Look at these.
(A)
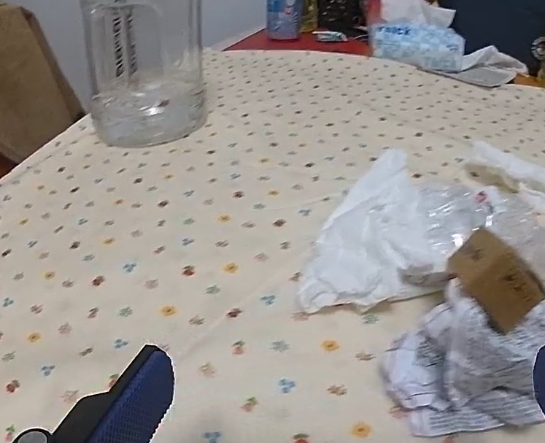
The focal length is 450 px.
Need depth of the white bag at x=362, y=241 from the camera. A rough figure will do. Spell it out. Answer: twenty-four centimetres
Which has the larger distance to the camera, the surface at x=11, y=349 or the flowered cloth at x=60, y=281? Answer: the flowered cloth at x=60, y=281
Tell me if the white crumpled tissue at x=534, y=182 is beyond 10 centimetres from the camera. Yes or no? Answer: yes
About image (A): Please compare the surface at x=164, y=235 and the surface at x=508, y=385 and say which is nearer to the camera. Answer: the surface at x=508, y=385
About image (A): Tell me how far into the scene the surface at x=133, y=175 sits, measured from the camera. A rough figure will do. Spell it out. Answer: thirty-six centimetres
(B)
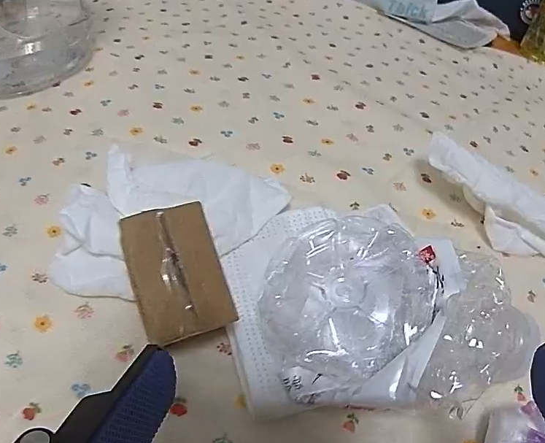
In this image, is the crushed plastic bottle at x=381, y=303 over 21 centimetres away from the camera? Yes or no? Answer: no
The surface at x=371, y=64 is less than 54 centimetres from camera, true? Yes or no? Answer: yes
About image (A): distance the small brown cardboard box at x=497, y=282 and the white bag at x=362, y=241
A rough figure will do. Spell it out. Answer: nine centimetres
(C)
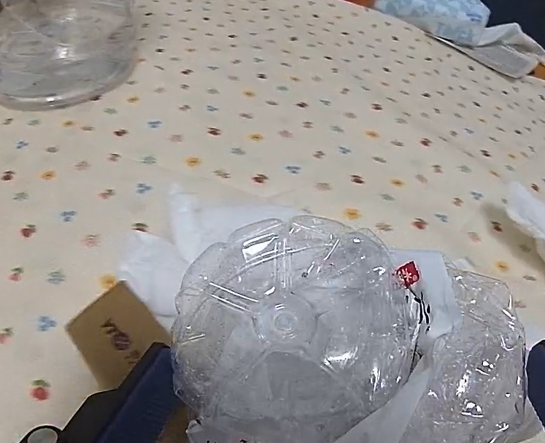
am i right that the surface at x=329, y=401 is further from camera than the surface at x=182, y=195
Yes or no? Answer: no
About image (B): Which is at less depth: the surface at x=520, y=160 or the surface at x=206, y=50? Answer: the surface at x=520, y=160
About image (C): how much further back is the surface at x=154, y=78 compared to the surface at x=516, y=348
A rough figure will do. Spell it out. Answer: twenty centimetres
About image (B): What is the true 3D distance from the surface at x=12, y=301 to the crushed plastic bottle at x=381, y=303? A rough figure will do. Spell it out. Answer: fifteen centimetres
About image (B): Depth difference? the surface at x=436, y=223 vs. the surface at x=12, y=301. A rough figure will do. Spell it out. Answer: seven centimetres
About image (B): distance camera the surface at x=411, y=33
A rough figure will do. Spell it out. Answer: forty-six centimetres
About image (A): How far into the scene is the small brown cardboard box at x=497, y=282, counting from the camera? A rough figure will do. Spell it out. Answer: seventeen centimetres
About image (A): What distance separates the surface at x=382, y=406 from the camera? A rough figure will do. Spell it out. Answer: eighteen centimetres
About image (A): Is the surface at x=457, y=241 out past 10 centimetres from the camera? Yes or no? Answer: yes
